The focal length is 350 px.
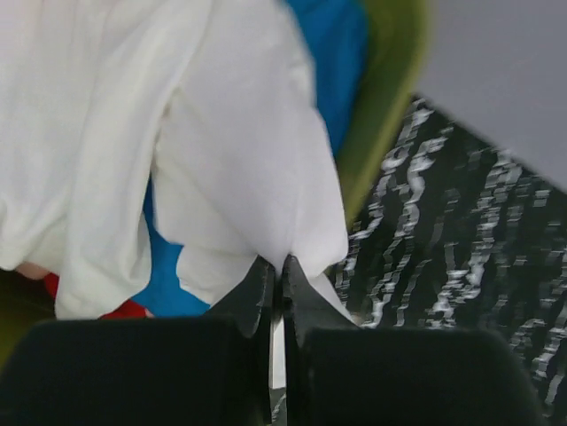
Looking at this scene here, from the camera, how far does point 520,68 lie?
329 mm

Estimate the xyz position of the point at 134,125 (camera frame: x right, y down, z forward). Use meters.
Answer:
(-0.090, -0.054, 0.206)

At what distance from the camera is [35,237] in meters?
0.223

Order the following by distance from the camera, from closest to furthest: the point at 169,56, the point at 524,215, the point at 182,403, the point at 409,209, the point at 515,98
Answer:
the point at 182,403 → the point at 169,56 → the point at 515,98 → the point at 409,209 → the point at 524,215

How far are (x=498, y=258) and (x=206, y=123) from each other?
19.28 inches

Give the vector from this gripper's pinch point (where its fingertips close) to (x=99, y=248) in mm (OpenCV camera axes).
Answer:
(-115, 1, 67)

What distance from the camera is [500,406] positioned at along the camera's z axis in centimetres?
2.9

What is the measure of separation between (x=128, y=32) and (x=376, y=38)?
19.1 centimetres

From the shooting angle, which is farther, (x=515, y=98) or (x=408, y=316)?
(x=408, y=316)

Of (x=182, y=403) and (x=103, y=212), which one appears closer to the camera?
(x=182, y=403)

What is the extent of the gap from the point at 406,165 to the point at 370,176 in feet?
0.749

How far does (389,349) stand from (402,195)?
0.448 metres

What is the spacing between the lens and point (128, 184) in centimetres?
21.0

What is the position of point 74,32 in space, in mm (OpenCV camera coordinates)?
(-136, -119, 221)

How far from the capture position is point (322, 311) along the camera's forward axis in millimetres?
84

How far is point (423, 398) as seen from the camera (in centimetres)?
2.9

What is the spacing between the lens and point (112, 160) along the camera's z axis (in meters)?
0.210

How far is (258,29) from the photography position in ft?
0.686

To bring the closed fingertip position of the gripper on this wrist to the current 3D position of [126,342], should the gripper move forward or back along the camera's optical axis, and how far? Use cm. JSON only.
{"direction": "back", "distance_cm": 11.7}

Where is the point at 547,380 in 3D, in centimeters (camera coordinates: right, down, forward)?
(41.7, 25.9, 54.2)

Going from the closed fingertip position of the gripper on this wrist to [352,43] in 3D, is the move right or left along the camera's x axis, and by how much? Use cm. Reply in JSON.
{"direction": "right", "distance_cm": 6.0}

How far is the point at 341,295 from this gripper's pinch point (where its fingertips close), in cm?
30.6

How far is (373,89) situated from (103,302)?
10.17 inches

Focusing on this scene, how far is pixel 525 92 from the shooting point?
0.358 m

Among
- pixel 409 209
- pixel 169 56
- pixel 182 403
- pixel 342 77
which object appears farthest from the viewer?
pixel 409 209

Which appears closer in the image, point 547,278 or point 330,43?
point 330,43
